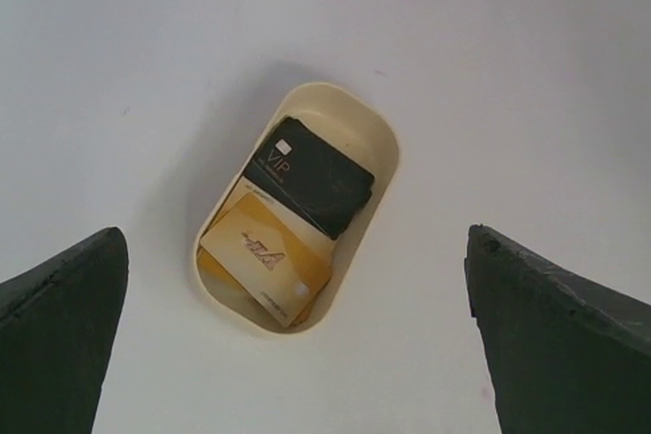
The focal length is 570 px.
Q1. Say whether the cream oval tray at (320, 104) is less than 0.5 m from the pincer tips.
a. Yes
b. No
A1. a

Q2. What's the forward offset of the black VIP card from the fingertips along the tool axis?
a. 0.12 m
b. 0.20 m
A2. b

